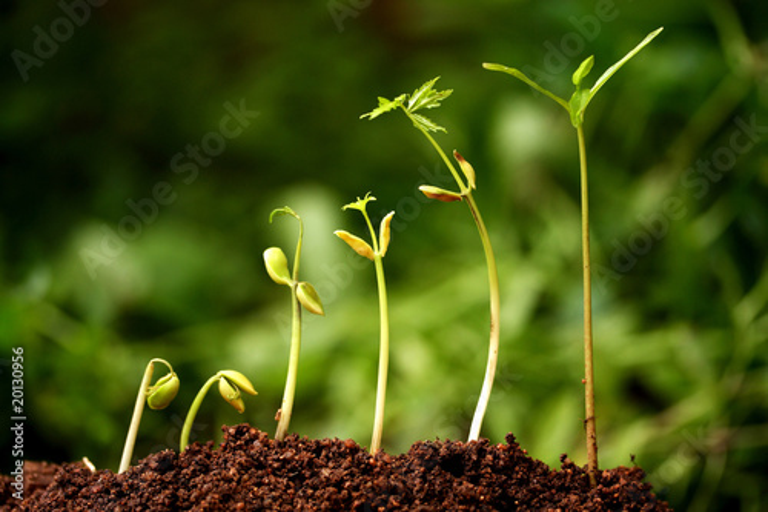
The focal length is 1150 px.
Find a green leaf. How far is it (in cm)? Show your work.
Position in the image: (526, 80)
Opposite edges: (484, 63), (567, 103)
Span in pixels = sqrt((567 - 484)^2 + (103 - 63)^2) = 92 px
Actual span ≈ 2.5 cm
Depth = focal length * actual span / span in pixels = 1150 * 2.5 / 92 = 31.2 cm
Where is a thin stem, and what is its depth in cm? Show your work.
Position in the image: (589, 312)
Opposite edges: (579, 125), (592, 485)
Span in pixels = sqrt((592 - 579)^2 + (485 - 125)^2) = 360 px
Actual span ≈ 10.3 cm
Depth = focal length * actual span / span in pixels = 1150 * 10.3 / 360 = 32.9 cm
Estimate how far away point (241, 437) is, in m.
0.341
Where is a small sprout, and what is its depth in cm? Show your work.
Position in the image: (450, 197)
Opposite edges: (423, 86), (478, 437)
Span in pixels = sqrt((478 - 423)^2 + (437 - 86)^2) = 355 px
Actual span ≈ 10.1 cm
Depth = focal length * actual span / span in pixels = 1150 * 10.1 / 355 = 32.7 cm
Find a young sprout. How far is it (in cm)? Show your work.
Position in the image: (578, 123)
Opposite edges: (578, 68), (593, 483)
Span in pixels = sqrt((593 - 578)^2 + (483 - 68)^2) = 415 px
Actual span ≈ 11.6 cm
Depth = focal length * actual span / span in pixels = 1150 * 11.6 / 415 = 32.1 cm
